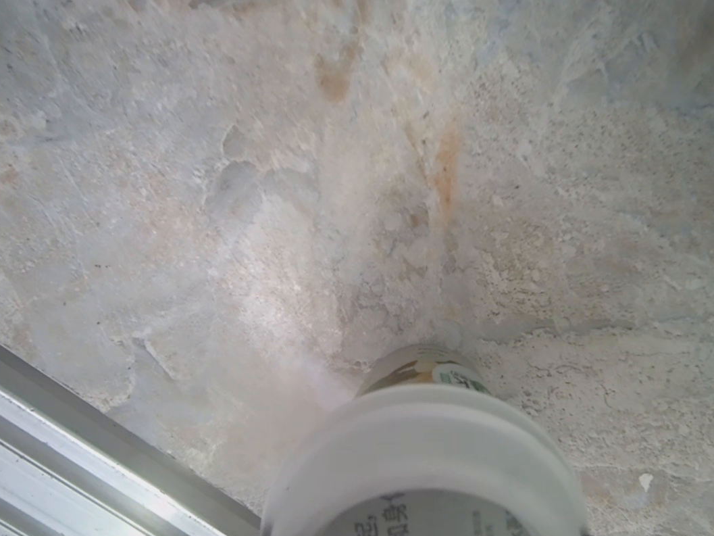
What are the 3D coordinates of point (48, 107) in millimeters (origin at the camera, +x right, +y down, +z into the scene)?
(-93, -45, 160)

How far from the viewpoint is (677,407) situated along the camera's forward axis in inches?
5.70

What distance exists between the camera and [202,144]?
15.5cm

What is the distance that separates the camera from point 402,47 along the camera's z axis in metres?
0.140

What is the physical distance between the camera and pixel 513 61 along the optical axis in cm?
13.5

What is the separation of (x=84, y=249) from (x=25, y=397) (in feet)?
0.193

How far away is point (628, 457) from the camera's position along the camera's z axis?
151 mm

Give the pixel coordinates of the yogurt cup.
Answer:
(428,480)

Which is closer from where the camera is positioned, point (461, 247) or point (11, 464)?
point (461, 247)

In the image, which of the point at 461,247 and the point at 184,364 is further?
the point at 184,364

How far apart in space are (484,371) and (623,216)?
0.067 m

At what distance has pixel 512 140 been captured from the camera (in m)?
0.139

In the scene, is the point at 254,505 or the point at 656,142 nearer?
the point at 656,142

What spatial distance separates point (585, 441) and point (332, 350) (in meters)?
0.097

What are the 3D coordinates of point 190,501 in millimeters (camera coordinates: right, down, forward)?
(-62, 83, 180)

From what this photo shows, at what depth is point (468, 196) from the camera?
0.145 m

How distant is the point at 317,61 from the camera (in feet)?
0.475

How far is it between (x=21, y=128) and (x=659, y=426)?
233 millimetres
